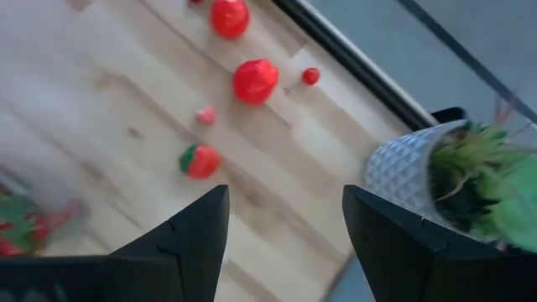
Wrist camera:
Q1. Assuming grippers parked at each side edge of the image and the closer one picks things up, will the right gripper pick up the potted plant?
A: yes
B: no
A1. A

Q2. Held up as a printed transparency and seen from its printed side, which side of the potted plant would the strawberry at (200, 161) be on, left or right?
A: right
B: left
A2. B

